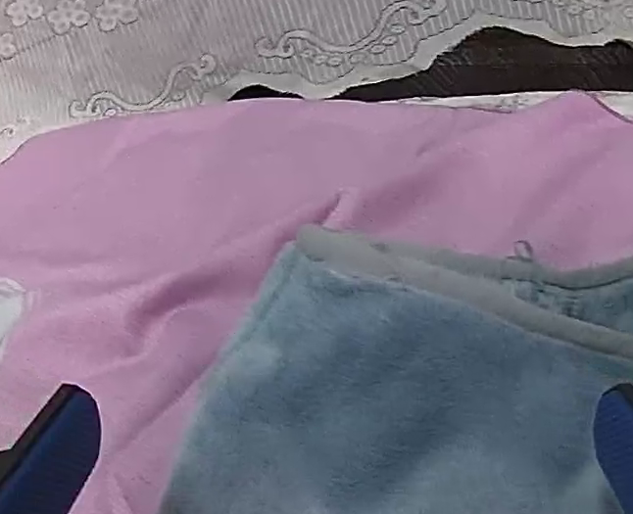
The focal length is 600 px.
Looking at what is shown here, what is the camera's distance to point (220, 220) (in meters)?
0.353

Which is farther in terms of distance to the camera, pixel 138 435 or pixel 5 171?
pixel 5 171

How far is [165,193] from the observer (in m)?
0.399

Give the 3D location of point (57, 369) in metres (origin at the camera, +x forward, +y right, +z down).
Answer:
(0.262, -0.122, 0.054)

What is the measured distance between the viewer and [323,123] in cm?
42.3

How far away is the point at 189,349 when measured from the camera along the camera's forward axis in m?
0.262

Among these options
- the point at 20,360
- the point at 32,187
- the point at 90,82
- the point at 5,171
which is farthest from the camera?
the point at 90,82

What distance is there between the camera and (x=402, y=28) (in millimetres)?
497

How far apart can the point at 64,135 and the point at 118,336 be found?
0.343 metres

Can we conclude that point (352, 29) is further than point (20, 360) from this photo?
Yes

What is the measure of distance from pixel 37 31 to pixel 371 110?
39.3 centimetres

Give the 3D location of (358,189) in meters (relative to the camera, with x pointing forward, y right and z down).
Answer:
(0.331, 0.023, -0.037)

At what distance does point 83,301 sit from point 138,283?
31mm

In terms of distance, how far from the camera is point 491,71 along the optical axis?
0.492 metres

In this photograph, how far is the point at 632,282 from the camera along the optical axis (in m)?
0.178

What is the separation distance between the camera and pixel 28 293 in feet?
1.027

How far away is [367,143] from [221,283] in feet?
0.501

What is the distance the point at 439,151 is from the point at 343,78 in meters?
0.216

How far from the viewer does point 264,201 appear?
357 millimetres

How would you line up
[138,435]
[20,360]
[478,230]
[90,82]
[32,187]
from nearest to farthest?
[138,435] < [20,360] < [478,230] < [32,187] < [90,82]

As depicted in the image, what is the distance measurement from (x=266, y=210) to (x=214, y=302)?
0.081 m

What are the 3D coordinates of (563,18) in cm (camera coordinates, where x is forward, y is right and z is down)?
(44.8, 20.7, -20.0)
